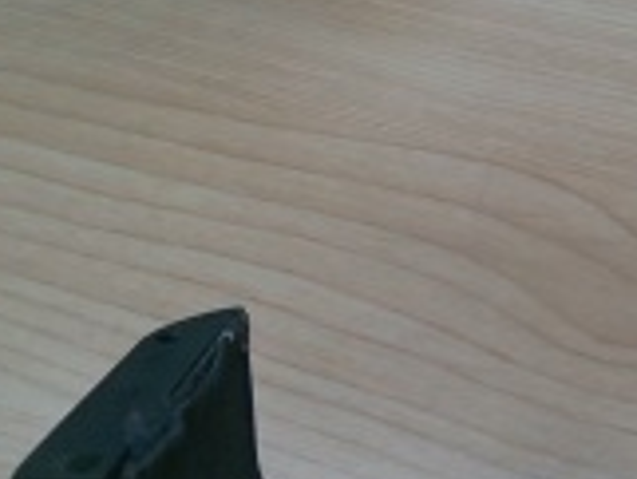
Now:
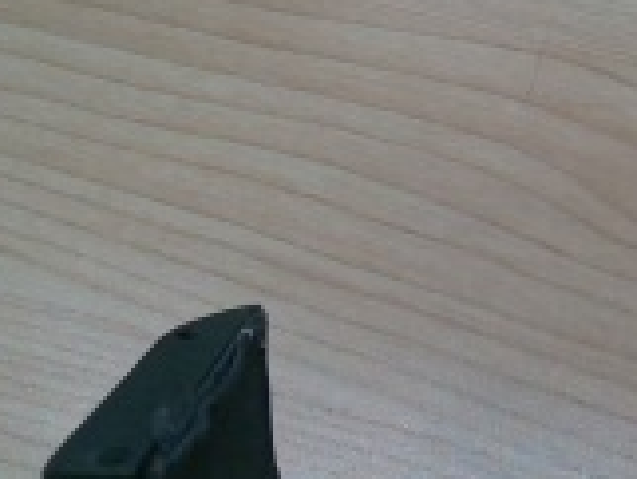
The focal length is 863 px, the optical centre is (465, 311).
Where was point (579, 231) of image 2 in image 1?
[524, 337]
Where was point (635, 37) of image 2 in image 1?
[578, 146]
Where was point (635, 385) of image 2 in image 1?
out of view
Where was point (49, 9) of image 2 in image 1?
[28, 121]
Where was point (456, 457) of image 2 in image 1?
out of view
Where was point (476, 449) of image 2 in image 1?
out of view
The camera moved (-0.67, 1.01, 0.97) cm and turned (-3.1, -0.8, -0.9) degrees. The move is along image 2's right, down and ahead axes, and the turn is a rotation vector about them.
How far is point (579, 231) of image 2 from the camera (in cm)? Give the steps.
Same point in image 1: (524, 337)
Lens distortion: small
Corrected for the turn = (524, 337) rotated by (3.1, 0.8, 0.9) degrees = (536, 291)
Disparity in y = 291 - 231 = 60 px
Pixels from centre = 291 - 311 = -20 px
Depth = (focal length * move down - pixels from centre * move ahead) / disparity = (863 * 1.01 - (-20) * 0.97) / 60 = (871.63 - (-19.4)) / 60 = 891.03 / 60 = 14.9 cm
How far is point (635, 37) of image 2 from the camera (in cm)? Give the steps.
Same point in image 1: (578, 146)
Lens distortion: small
Corrected for the turn = (578, 146) rotated by (3.1, 0.8, 0.9) degrees = (595, 99)
Disparity in y = 99 - 37 = 62 px
Pixels from centre = 99 - 311 = -212 px
Depth = (focal length * move down - pixels from centre * move ahead) / disparity = (863 * 1.01 - (-212) * 0.97) / 62 = (871.63 - (-205.64)) / 62 = 1077.27 / 62 = 17.4 cm
